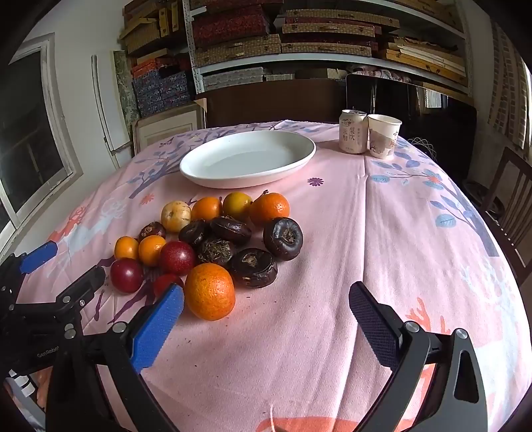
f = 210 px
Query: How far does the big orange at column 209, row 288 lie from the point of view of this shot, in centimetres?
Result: Roughly 13.9 cm
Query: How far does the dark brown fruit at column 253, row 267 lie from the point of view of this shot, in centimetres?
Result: Roughly 17.7 cm
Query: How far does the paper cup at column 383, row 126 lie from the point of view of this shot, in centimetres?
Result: Roughly 31.4 cm
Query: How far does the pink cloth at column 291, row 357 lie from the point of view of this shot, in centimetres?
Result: Roughly 12.7 cm
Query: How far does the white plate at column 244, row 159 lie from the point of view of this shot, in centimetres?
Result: Roughly 39.9 cm
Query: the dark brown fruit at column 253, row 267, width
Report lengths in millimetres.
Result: Roughly 43 mm
